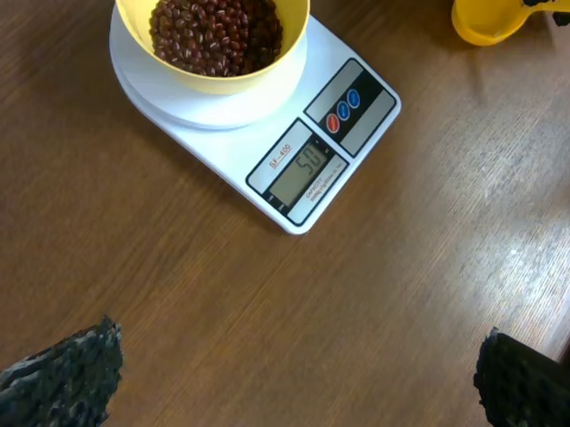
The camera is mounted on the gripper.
checking depth order, point (266,410) or the scoop seen at (495,18) nearer the camera? point (266,410)
Estimate depth: point (464,44). Round it. 36 centimeters
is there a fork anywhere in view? no, there isn't one
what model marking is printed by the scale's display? it says sf-400 next to the screen.
If I drew a straight line from the scoop seen at (495,18) to point (266,410), how long would it be? Round it. 39 centimeters
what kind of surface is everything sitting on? it's a brown wood-look tabletop.
Of the two, point (477,119) and point (56,118), which is closest to the camera? point (56,118)
